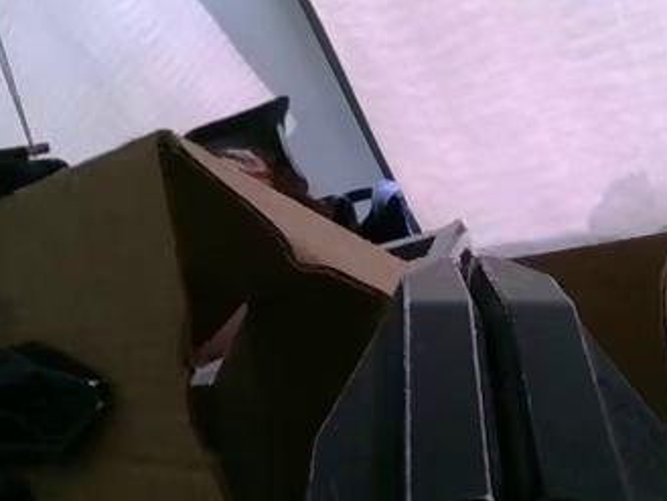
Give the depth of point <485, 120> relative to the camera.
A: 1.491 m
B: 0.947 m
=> B
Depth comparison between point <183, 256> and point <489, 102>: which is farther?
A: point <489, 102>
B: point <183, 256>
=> A
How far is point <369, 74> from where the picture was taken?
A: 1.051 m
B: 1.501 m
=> A
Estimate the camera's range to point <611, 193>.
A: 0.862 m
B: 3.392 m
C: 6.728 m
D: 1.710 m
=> A
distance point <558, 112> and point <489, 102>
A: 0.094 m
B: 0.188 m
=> A
